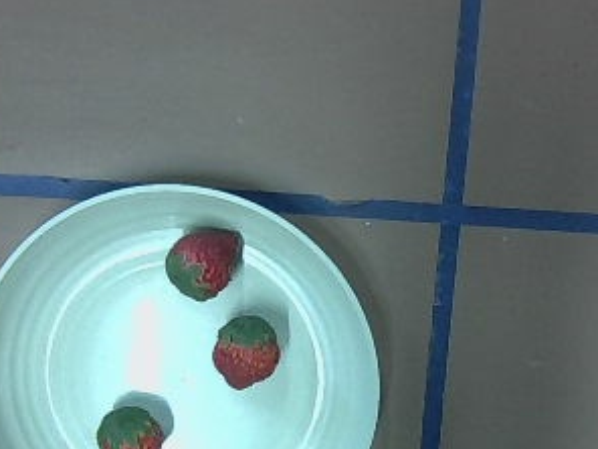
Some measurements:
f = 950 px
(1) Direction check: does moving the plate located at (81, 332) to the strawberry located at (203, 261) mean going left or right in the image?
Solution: Right.
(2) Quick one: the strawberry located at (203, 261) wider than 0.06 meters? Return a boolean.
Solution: False
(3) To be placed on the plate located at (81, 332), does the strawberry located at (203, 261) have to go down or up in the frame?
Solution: Down.
